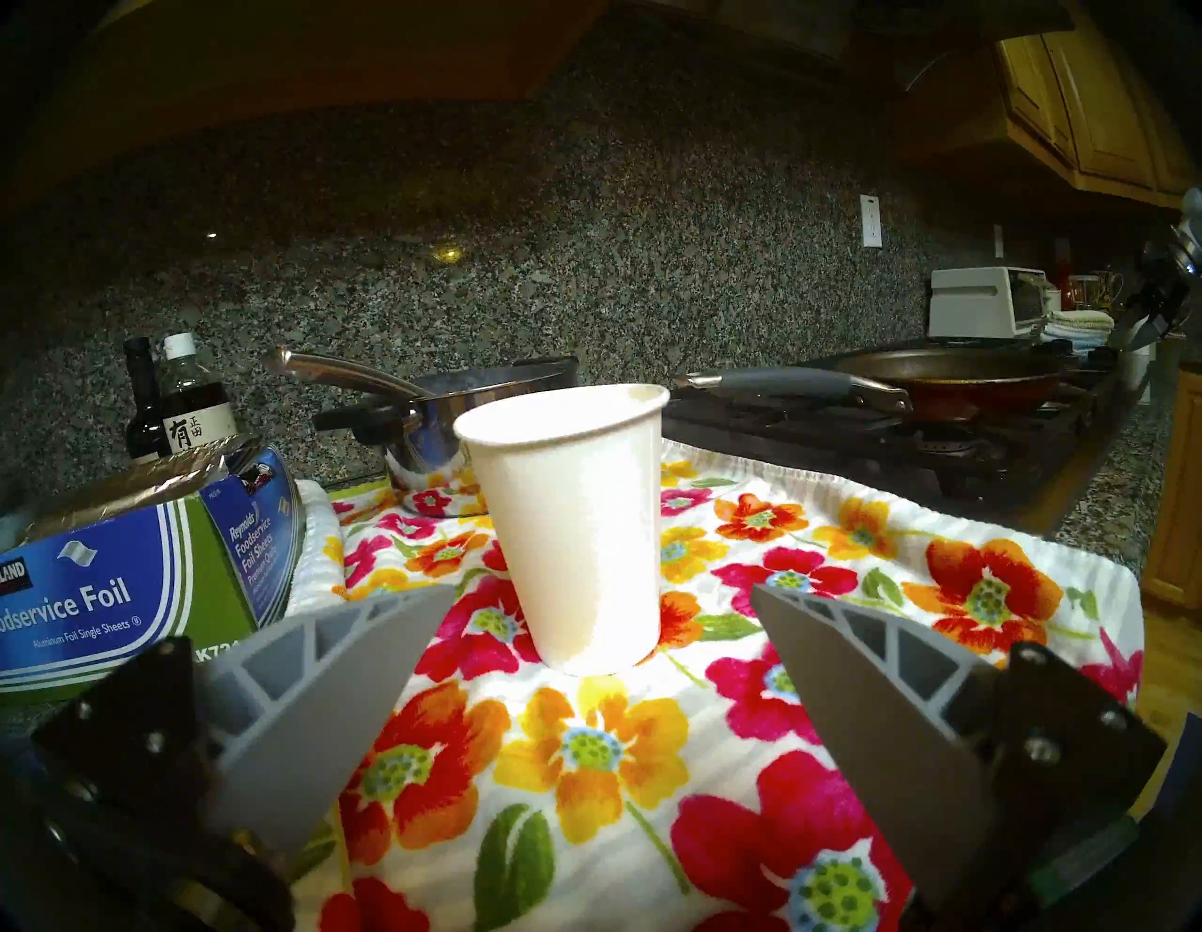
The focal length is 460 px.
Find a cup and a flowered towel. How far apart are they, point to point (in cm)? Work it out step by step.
Cup: pixel (565, 461), depth ≈ 14.3 cm
Flowered towel: pixel (665, 794), depth ≈ 12.9 cm
Difference across the image ≈ 10.6 cm
Depth difference = 14.3 - 12.9 = 1.4 cm
Straight-line distance = √(difference across the image² + depth difference²) = √(10.6² + 1.4²) = 10.7 cm
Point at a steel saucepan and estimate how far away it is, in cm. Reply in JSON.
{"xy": [432, 477], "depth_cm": 37.2}
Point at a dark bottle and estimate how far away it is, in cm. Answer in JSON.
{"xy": [152, 435], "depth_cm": 38.6}
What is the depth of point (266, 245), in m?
0.463
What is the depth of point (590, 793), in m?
0.132
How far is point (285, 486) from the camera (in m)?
0.309
